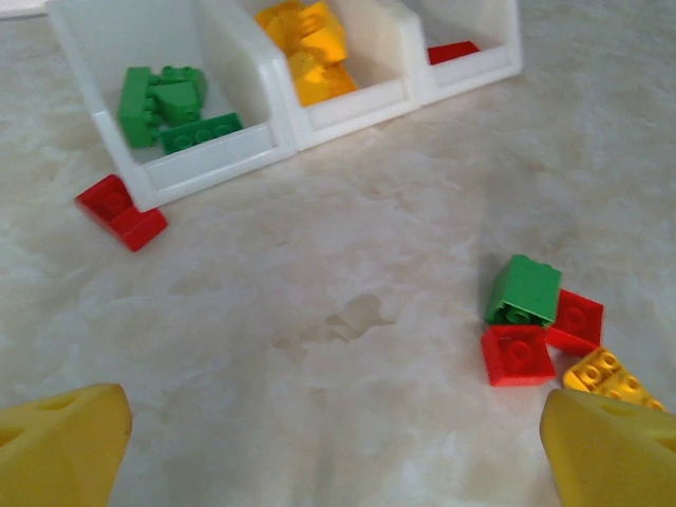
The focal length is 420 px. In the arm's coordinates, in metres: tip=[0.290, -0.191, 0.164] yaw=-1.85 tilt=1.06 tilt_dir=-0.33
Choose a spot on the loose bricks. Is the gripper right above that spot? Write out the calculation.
Loose bricks: at (525, 287)
Spot straight below the gripper: (305, 484)
Gap right in the image ~ 0.130 m
Gap up in the image ~ 0.105 m
Image right, in the arm's axes = (cos(yaw), sin(yaw)) = (cos(-1.85), sin(-1.85)) = (-0.276, -0.961)
Image up, in the arm's axes = (-sin(yaw), cos(yaw)) = (0.961, -0.276)
Move = gap right * image right + gap up * image up = 0.130 * (-0.276, -0.961) + 0.105 * (0.961, -0.276) = (0.065, -0.154) m
Target = tip + move = (0.290, -0.191) + (0.065, -0.154) = (0.355, -0.345) m
Distance to move = sqrt(0.065**2 + (-0.154)**2) = 0.167 m
Lined up (within 0.02 m)? 0.167 >= 0.02, so no
